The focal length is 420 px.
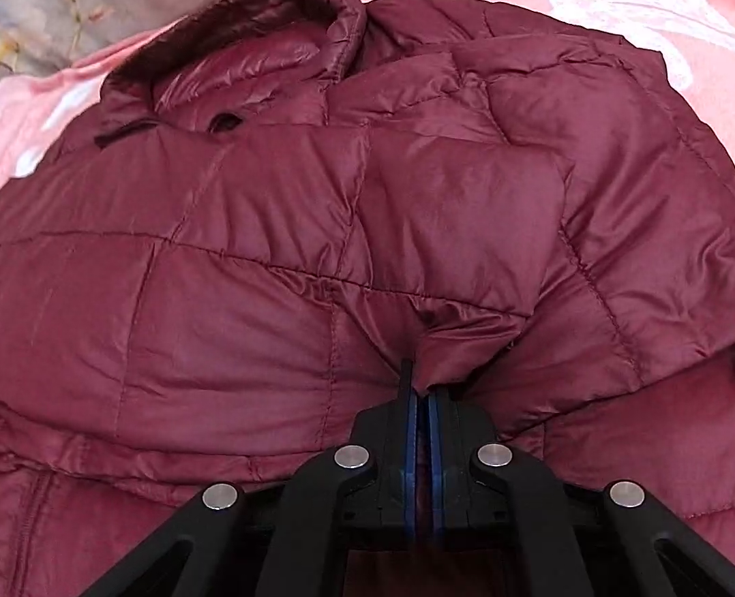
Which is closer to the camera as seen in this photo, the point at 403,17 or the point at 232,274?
the point at 232,274

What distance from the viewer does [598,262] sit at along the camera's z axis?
9.7 centimetres

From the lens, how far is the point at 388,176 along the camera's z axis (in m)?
0.123

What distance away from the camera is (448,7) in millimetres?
213

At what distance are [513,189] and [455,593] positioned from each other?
10.6 centimetres

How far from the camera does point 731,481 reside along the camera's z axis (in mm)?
67

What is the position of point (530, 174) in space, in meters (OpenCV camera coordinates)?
(0.045, -0.034, 0.107)

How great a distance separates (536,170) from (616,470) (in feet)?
0.270

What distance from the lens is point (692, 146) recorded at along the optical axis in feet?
0.345

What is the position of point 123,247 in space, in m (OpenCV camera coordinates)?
(-0.088, -0.016, 0.132)

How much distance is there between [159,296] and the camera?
12.0 cm

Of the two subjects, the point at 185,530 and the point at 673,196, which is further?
the point at 673,196

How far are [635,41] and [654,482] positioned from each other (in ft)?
0.893

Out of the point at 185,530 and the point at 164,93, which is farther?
the point at 164,93

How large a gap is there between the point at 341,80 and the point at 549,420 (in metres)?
0.187

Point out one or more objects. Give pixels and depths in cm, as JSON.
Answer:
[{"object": "maroon quilted puffer jacket", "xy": [286, 235], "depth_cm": 12.4}]

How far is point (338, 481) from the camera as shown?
7.1 cm

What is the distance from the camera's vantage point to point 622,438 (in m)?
0.082
